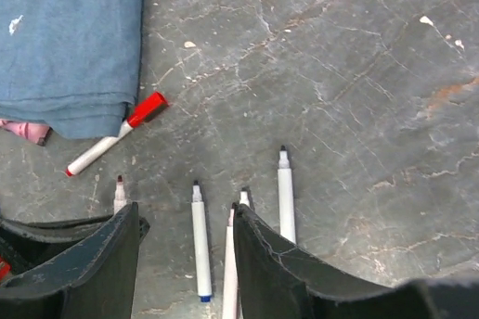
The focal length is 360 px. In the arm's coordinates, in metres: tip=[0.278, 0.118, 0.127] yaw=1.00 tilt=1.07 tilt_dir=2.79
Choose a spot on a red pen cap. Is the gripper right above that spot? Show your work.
Red pen cap: pixel (146, 111)
Going straight down, the gripper lands at: (247, 220)
Gap right in the image ~ -0.073 m
Gap up in the image ~ 0.083 m
Image right, in the arm's axes = (cos(yaw), sin(yaw)) = (cos(1.00), sin(1.00)) = (0.540, 0.841)
Image up, in the arm's axes = (-sin(yaw), cos(yaw)) = (-0.841, 0.540)
Move = gap right * image right + gap up * image up = -0.073 * (0.540, 0.841) + 0.083 * (-0.841, 0.540) = (-0.109, -0.017) m
Goal = tip + move = (0.278, 0.118) + (-0.109, -0.017) = (0.169, 0.101) m
Length of the move = sqrt((-0.109)**2 + (-0.017)**2) = 0.110 m
Lined up (within 0.02 m)? 0.110 >= 0.02, so no
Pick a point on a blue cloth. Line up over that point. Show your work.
Blue cloth: pixel (65, 71)
Going straight down, the gripper lands at: (247, 220)
Gap right in the image ~ -0.133 m
Gap up in the image ~ 0.117 m
Image right, in the arm's axes = (cos(yaw), sin(yaw)) = (cos(1.00), sin(1.00)) = (0.540, 0.841)
Image up, in the arm's axes = (-sin(yaw), cos(yaw)) = (-0.841, 0.540)
Move = gap right * image right + gap up * image up = -0.133 * (0.540, 0.841) + 0.117 * (-0.841, 0.540) = (-0.170, -0.049) m
Goal = tip + move = (0.278, 0.118) + (-0.170, -0.049) = (0.108, 0.069) m
Length of the move = sqrt((-0.170)**2 + (-0.049)**2) = 0.177 m
Lined up before moving (within 0.02 m)? 0.177 >= 0.02, so no
